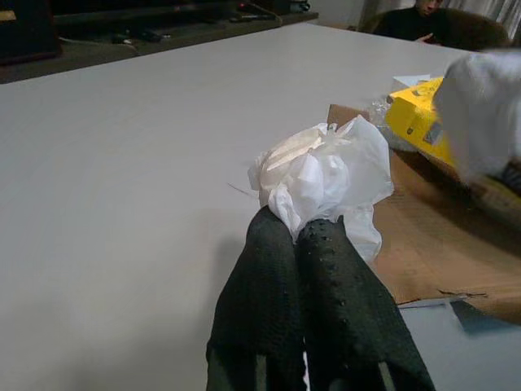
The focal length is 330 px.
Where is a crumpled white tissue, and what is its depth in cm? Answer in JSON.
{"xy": [321, 167], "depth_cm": 9.5}
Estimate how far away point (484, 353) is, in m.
0.171
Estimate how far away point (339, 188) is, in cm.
9.5
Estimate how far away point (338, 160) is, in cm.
9.9
